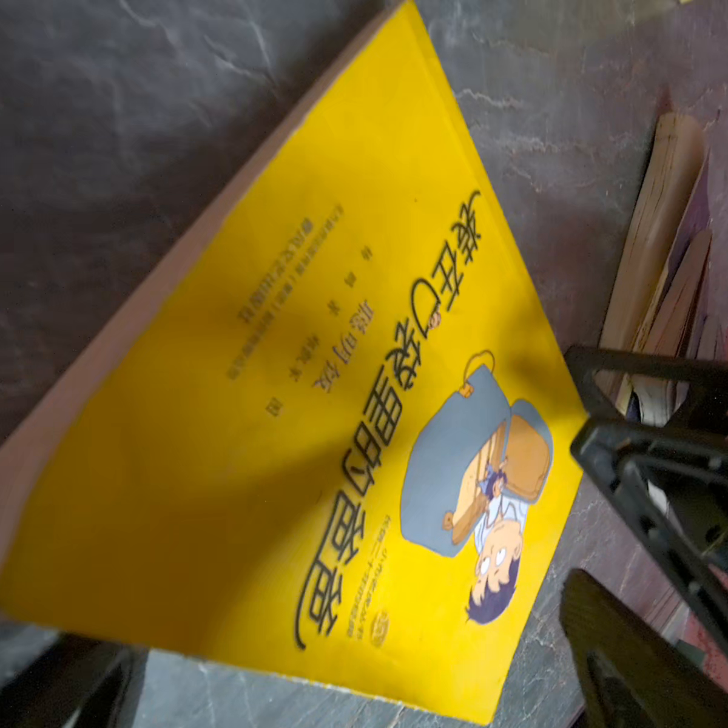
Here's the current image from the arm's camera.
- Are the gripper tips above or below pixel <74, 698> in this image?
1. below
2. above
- 2. above
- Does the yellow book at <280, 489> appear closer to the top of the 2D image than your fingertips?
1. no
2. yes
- 2. yes
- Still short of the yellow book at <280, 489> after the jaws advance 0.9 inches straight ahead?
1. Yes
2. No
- 2. No
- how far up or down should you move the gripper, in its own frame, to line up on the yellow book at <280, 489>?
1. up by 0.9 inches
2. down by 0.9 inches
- 1. up by 0.9 inches
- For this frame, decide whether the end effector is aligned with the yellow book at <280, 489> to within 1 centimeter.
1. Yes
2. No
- 2. No
